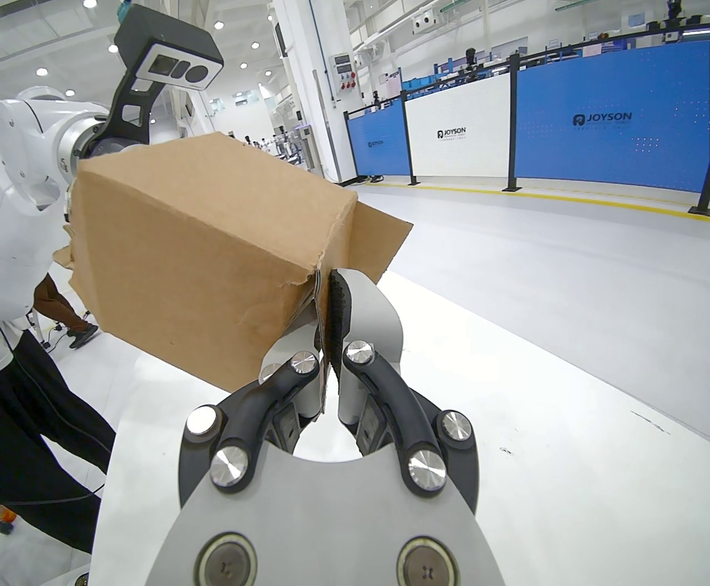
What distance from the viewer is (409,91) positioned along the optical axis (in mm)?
3125

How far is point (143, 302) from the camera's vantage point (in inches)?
4.21

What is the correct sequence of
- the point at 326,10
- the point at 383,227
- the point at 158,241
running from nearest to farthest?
1. the point at 158,241
2. the point at 383,227
3. the point at 326,10

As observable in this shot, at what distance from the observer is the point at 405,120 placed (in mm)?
3333

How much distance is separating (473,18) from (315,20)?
2.387 m

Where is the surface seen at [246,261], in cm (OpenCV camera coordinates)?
(-2.9, -0.9, 8.7)

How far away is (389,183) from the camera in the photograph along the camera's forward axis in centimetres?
411.9

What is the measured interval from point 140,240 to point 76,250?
2.9 centimetres

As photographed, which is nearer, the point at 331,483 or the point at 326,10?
the point at 331,483

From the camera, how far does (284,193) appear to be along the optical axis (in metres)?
0.112

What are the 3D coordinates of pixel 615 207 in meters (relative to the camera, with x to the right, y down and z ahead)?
(2.295, -0.667, 1.933)

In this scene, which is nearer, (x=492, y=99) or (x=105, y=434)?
(x=105, y=434)

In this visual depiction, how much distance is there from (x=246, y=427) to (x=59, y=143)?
0.989 ft

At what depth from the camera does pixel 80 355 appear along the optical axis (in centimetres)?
215.9

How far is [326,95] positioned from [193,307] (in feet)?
15.270

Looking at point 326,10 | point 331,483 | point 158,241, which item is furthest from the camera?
point 326,10

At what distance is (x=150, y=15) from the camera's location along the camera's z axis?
0.155m

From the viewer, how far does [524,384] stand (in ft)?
1.016

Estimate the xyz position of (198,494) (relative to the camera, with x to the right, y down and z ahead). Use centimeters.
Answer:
(-2.8, 4.2, 5.4)

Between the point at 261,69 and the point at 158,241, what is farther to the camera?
the point at 261,69

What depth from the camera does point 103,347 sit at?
217.3 cm

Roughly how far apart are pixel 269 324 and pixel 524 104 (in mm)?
3329

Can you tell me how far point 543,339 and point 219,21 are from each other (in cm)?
644.0
